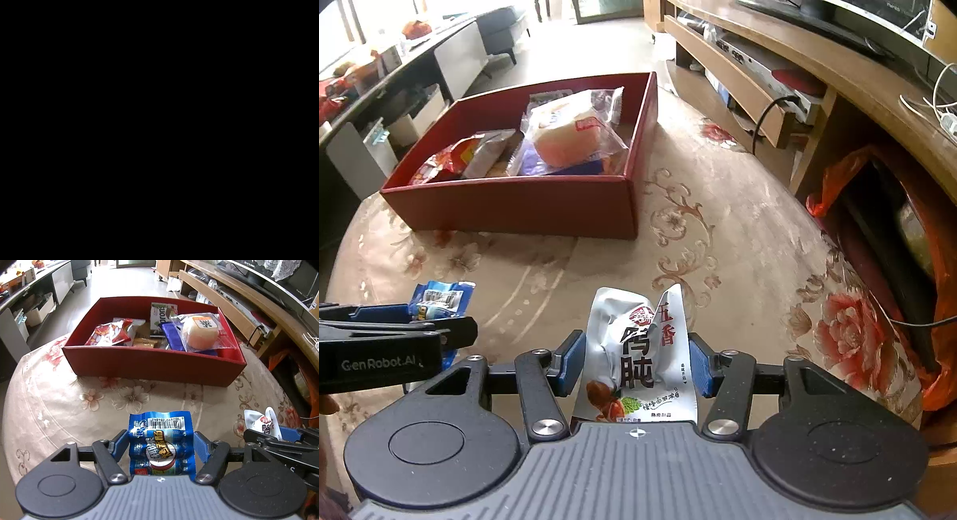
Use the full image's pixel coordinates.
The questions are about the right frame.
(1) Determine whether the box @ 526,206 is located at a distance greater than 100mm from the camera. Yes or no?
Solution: yes
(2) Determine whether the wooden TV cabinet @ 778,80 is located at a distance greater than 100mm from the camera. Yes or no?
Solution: yes
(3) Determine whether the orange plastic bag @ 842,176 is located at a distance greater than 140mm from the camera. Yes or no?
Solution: yes
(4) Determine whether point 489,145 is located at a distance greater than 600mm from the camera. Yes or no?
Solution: no
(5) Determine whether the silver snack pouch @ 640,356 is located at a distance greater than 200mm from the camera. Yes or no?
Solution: no
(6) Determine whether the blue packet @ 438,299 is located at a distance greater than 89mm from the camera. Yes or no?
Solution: yes
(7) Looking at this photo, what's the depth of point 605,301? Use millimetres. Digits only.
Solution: 150
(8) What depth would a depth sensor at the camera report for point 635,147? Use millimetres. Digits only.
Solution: 204
